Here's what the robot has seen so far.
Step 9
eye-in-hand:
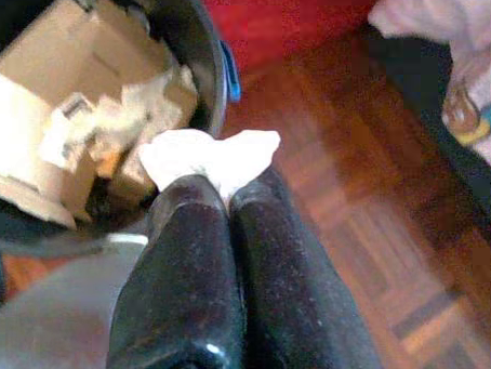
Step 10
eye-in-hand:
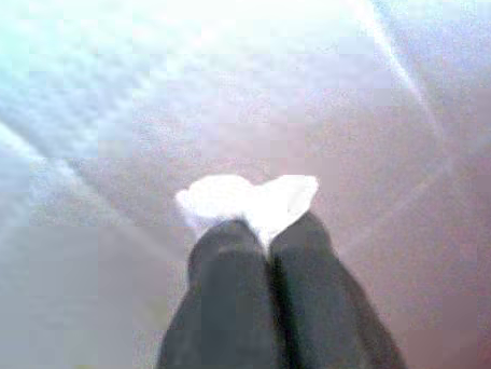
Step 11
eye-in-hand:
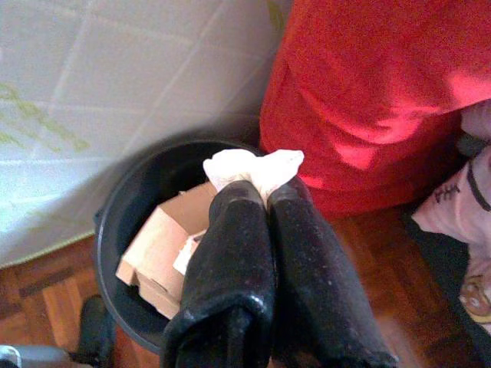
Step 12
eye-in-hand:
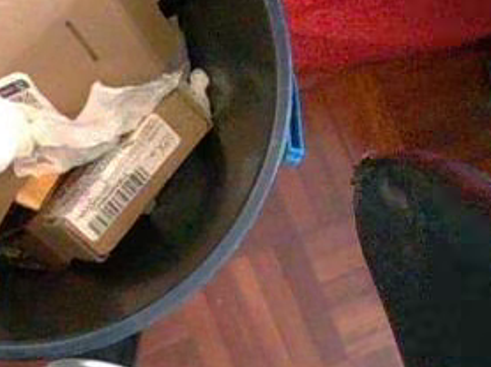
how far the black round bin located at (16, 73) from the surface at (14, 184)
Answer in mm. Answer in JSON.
{"answer_mm": 86}

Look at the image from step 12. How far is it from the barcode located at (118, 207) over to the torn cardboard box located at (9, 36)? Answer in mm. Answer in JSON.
{"answer_mm": 139}

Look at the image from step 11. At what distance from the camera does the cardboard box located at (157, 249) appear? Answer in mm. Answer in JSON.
{"answer_mm": 498}

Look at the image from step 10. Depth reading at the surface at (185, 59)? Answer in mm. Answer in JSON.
{"answer_mm": 132}

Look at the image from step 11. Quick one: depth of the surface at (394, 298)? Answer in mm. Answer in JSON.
{"answer_mm": 654}

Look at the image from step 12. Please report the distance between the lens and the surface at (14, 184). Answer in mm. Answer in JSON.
{"answer_mm": 502}

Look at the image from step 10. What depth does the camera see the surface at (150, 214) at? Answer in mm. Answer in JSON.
{"answer_mm": 152}

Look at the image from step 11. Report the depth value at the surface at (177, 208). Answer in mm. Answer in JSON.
{"answer_mm": 506}

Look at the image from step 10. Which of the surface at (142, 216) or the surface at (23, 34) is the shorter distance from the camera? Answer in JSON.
{"answer": "surface at (23, 34)"}

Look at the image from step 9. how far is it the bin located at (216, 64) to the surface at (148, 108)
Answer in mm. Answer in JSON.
{"answer_mm": 115}

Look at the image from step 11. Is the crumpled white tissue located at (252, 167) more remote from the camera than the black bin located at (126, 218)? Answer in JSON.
{"answer": false}

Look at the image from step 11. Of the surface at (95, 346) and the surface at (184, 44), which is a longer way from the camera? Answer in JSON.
{"answer": "surface at (95, 346)"}

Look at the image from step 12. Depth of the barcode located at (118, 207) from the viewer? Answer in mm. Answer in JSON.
{"answer_mm": 491}

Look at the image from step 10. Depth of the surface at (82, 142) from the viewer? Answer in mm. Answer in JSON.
{"answer_mm": 134}

